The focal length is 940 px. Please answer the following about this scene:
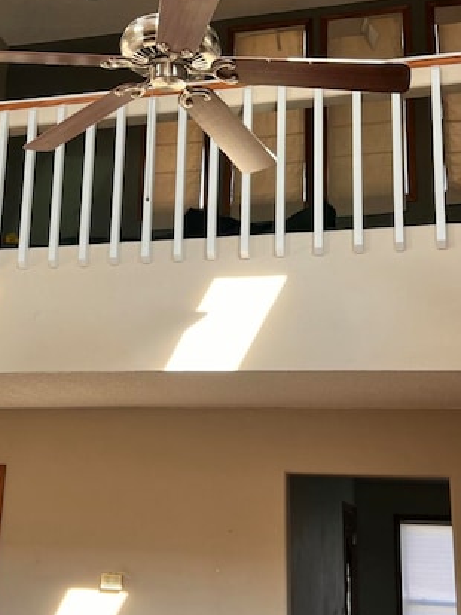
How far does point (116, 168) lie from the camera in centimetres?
414

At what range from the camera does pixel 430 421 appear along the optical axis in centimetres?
514

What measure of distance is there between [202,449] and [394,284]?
194 cm

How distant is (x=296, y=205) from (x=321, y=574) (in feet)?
10.2

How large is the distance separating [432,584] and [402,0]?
16.6 feet

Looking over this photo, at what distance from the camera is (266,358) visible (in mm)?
3850

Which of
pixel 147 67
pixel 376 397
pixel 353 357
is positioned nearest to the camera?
pixel 147 67

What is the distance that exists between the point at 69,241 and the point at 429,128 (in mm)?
2560

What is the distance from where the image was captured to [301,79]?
2.64 metres

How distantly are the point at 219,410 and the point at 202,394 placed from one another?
0.67 meters

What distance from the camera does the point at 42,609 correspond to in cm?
532

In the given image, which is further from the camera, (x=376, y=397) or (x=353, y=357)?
(x=376, y=397)

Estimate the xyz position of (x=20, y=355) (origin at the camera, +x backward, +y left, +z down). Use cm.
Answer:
(-410, 93, 21)

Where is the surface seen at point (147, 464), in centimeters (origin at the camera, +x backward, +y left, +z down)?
(-538, 47, 89)

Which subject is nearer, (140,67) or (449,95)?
(140,67)

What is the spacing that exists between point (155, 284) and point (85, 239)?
399mm

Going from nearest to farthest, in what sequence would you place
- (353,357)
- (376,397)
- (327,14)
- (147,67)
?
1. (147,67)
2. (353,357)
3. (376,397)
4. (327,14)

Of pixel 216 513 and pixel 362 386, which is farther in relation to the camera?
pixel 216 513

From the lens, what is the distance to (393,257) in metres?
3.83

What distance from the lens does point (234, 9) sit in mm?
6969

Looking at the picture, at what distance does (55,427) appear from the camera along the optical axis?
552cm

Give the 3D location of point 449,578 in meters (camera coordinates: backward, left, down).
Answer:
(-8.59, -1.91, 2.37)

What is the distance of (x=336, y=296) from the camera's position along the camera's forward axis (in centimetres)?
385
